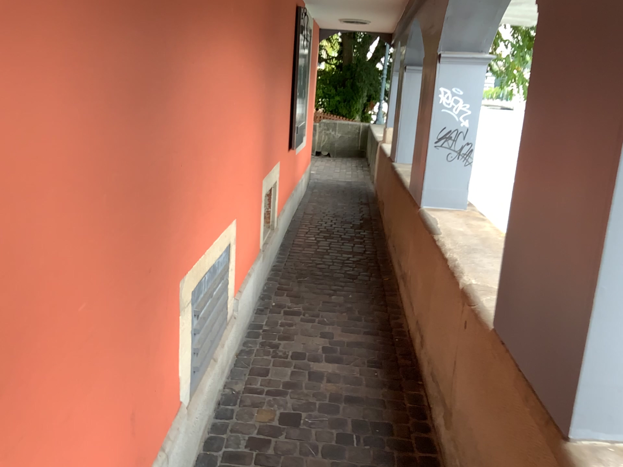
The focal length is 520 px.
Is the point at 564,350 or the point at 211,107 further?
the point at 211,107

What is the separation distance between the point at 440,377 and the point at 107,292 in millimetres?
1542

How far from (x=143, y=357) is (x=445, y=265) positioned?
1405 millimetres

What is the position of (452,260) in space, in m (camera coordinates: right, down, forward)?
(0.65, 0.12, 2.31)

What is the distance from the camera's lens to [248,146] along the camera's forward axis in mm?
2844

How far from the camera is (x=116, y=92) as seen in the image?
3.64 feet

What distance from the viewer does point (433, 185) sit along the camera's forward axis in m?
3.24

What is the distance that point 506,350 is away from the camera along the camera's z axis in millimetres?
1427

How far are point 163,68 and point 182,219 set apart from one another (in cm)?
50

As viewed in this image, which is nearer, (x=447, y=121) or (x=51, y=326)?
(x=51, y=326)

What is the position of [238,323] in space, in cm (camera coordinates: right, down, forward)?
(-39, 52, 301)

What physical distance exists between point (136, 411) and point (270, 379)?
1.24 m

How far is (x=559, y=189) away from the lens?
1176 mm

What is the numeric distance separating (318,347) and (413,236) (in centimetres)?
91

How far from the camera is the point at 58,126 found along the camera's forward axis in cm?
89

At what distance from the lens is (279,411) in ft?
7.66

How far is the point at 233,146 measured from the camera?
242 cm

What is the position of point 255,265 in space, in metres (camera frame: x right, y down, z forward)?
(-0.37, 0.23, 3.80)

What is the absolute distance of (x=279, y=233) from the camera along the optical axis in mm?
4949

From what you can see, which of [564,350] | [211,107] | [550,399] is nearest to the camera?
[564,350]

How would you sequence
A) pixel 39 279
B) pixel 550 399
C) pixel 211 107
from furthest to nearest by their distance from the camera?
pixel 211 107
pixel 550 399
pixel 39 279

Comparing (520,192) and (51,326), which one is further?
(520,192)

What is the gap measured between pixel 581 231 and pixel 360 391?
1.70m
